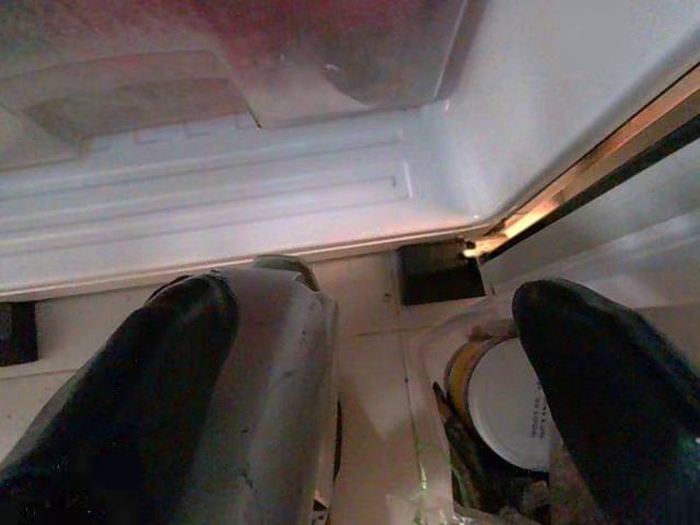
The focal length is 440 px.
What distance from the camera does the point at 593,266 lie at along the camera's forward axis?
0.235 metres

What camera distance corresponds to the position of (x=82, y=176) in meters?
0.407

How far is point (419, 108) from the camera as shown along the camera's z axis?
0.384 m

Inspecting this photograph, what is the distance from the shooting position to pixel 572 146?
22.5 cm

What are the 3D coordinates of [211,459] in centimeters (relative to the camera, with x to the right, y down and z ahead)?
(-2.7, 3.9, 8.6)

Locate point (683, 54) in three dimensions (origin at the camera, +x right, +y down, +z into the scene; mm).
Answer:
(98, -60, 131)

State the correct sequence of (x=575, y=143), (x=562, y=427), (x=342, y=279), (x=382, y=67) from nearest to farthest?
(x=562, y=427), (x=575, y=143), (x=382, y=67), (x=342, y=279)

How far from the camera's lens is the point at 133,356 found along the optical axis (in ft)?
0.214

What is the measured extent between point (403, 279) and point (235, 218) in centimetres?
18.8

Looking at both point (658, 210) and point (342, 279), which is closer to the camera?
point (658, 210)

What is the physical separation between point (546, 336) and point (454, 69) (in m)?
0.290

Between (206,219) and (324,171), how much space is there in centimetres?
12.5

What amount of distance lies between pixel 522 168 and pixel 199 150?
10.85 inches

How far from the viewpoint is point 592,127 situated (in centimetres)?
20.0

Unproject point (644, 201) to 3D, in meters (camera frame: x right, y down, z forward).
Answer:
(0.117, -0.022, 0.176)

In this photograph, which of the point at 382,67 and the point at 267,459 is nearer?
the point at 267,459

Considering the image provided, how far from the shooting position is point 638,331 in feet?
0.228

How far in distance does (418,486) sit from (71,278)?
42.5 cm

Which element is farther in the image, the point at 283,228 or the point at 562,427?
the point at 283,228

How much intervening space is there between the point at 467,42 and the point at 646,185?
0.557 ft

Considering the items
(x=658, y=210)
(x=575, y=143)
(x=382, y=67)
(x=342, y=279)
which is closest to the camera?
(x=658, y=210)

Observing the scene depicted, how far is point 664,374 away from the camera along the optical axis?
2.46 inches

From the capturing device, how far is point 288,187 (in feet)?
1.333
